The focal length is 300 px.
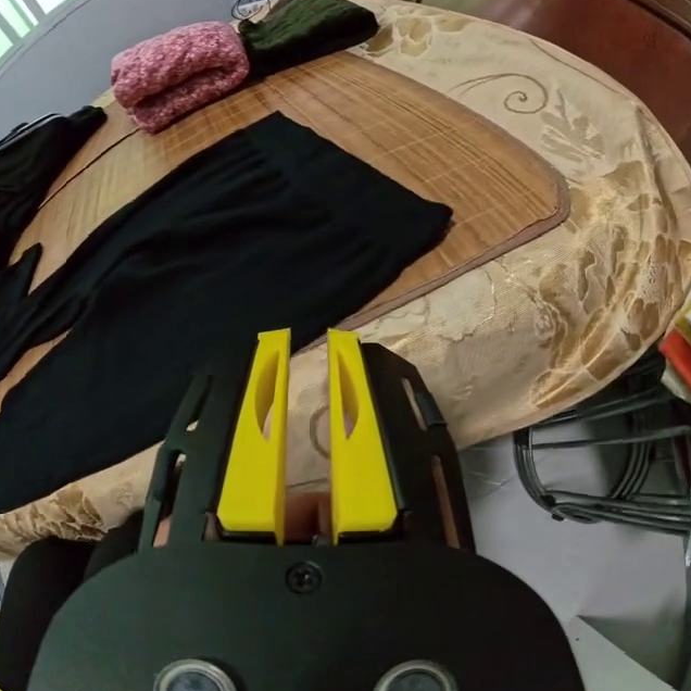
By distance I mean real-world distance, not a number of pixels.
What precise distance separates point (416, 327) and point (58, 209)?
0.92 meters

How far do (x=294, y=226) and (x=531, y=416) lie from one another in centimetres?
34.4

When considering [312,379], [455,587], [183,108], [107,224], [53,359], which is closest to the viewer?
[455,587]

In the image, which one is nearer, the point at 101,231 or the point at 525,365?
the point at 525,365

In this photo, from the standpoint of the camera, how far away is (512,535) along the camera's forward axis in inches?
26.59

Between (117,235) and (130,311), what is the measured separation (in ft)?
0.66

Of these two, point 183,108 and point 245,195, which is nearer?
point 245,195

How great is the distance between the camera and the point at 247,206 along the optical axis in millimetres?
342

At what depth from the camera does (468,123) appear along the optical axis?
349 mm

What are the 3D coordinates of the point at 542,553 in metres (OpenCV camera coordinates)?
(0.574, 0.577, 0.637)

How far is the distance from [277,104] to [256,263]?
408 mm

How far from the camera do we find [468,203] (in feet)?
0.98

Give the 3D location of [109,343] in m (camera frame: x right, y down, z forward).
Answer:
(-0.292, -0.002, 0.303)

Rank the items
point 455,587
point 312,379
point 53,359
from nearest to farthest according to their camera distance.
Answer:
point 455,587 < point 312,379 < point 53,359

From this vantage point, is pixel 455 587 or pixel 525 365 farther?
pixel 525 365

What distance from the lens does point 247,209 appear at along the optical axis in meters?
0.34

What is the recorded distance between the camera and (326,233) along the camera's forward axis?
309mm

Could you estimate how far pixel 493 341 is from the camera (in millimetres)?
260

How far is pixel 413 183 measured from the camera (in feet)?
1.06

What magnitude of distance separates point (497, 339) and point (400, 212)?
16.3 centimetres

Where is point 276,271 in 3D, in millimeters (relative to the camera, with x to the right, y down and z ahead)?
(-70, -77, 301)

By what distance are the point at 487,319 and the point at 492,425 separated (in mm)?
132

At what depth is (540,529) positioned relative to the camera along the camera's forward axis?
2.181 feet
